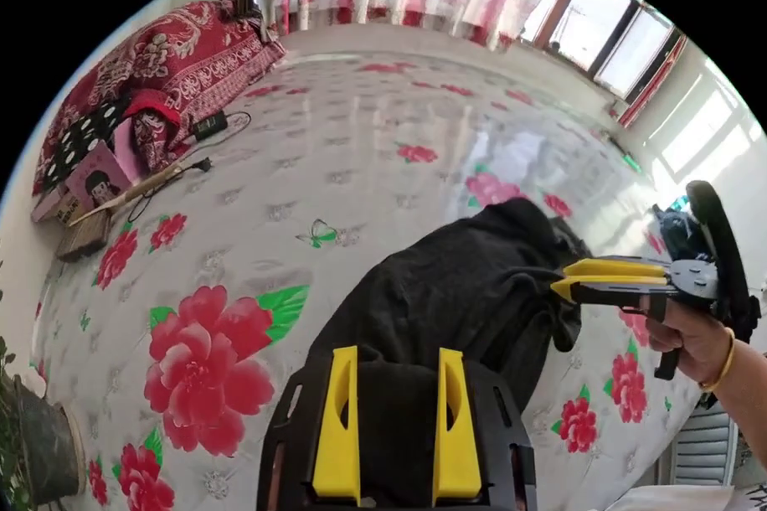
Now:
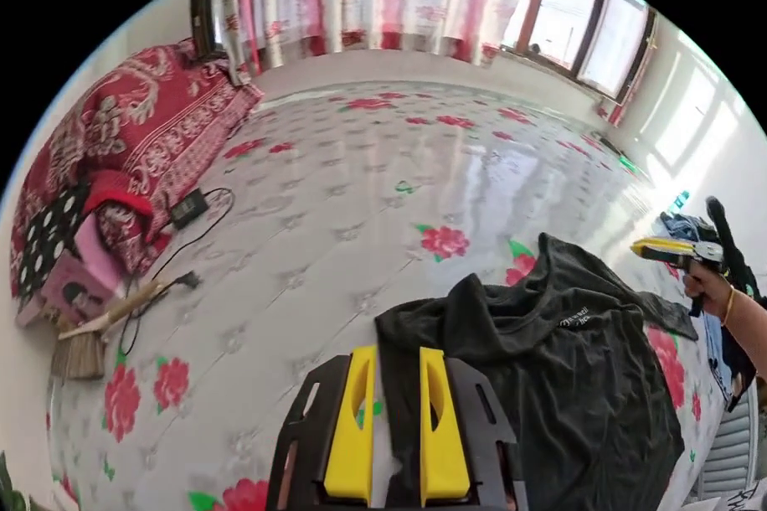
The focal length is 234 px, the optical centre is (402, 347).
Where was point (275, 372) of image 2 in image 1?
[256, 214]
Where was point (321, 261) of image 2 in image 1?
[312, 155]
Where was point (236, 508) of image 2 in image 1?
[186, 318]
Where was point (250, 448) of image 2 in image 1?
[217, 265]
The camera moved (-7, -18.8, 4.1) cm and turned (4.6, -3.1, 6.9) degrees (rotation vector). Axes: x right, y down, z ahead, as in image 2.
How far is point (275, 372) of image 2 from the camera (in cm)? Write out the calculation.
In image 1: (256, 214)
Lens distortion: too large to triangulate
Depth by eye ≈ 27.8 cm
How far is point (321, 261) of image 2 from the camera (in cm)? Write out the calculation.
In image 1: (312, 155)
Lens distortion: too large to triangulate
Depth by eye ≈ 34.6 cm
